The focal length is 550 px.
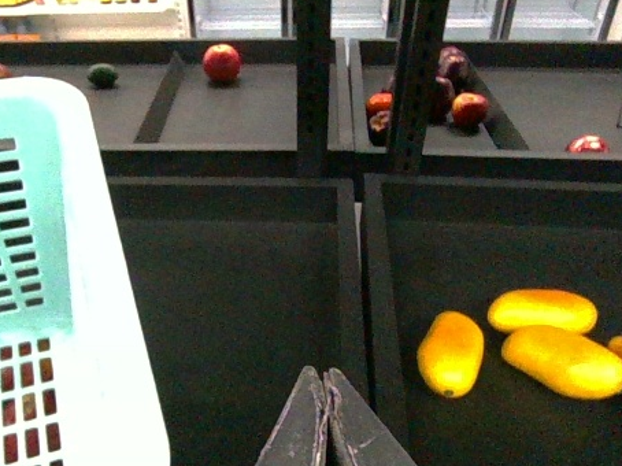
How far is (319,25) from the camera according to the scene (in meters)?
0.783

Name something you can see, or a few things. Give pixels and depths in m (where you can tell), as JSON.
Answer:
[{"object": "basket", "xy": [96, 341]}, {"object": "avocado", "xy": [103, 74], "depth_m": 1.369}]

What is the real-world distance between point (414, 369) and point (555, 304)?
0.186 metres

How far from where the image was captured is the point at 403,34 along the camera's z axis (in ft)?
2.603

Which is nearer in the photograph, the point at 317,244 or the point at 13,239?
the point at 13,239

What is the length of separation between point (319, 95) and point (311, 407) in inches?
31.18

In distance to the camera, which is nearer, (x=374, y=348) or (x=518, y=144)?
(x=374, y=348)

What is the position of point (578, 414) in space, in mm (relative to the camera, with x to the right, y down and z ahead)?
(282, 192, 580)

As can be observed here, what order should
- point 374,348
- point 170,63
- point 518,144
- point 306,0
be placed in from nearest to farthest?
point 374,348 < point 306,0 < point 518,144 < point 170,63

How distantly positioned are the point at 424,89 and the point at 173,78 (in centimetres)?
77.1

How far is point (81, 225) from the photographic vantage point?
0.826 feet

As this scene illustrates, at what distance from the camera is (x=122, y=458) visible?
0.557 ft

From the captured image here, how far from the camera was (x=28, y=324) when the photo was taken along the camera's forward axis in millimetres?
394

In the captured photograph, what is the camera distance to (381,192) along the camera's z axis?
0.839 meters

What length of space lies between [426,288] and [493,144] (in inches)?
18.65

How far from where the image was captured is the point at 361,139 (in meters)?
0.987

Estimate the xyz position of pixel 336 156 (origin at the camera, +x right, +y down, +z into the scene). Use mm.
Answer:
(41, -127, 930)

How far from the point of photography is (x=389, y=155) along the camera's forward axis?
2.901 ft
